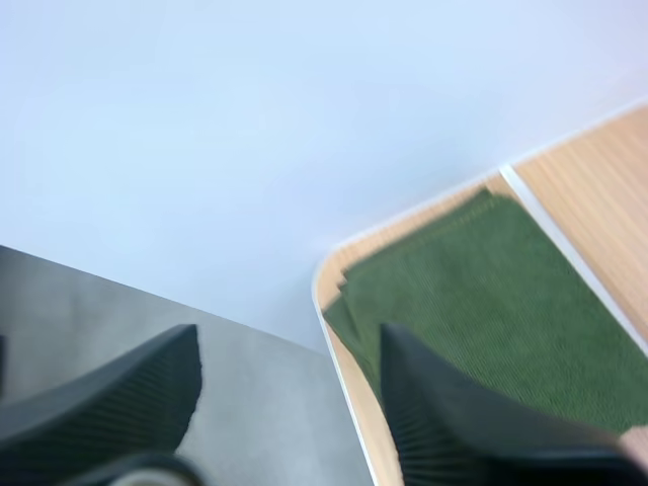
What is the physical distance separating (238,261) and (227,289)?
0.051 metres

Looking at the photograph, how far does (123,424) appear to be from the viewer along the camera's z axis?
0.078m

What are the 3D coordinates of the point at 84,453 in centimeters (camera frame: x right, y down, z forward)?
(-4.3, 3.7, 6.8)

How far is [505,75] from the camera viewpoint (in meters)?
0.270

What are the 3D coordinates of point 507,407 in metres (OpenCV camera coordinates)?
(0.029, 0.028, 0.065)

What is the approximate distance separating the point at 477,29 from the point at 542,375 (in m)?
0.231

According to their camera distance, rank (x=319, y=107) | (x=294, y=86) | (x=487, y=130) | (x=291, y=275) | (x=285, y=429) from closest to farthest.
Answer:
(x=294, y=86) → (x=319, y=107) → (x=487, y=130) → (x=291, y=275) → (x=285, y=429)

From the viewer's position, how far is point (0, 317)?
139.6 centimetres

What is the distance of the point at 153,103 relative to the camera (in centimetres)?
18.9

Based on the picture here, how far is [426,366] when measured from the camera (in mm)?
84

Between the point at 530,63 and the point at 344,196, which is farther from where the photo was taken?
the point at 344,196

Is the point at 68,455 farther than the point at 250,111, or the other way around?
the point at 250,111

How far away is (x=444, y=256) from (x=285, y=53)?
0.204m

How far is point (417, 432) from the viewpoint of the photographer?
0.258ft

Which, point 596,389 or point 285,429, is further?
point 285,429

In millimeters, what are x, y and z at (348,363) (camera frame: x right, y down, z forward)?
(15, 101, 322)

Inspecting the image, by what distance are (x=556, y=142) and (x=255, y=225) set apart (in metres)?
0.263

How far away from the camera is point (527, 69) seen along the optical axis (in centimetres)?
27.4

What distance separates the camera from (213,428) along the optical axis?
3.298 feet

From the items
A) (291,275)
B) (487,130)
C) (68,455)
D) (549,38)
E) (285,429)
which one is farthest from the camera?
(285,429)

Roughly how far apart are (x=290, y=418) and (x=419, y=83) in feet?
2.939

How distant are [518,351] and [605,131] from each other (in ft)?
0.654

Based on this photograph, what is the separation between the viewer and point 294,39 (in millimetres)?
184
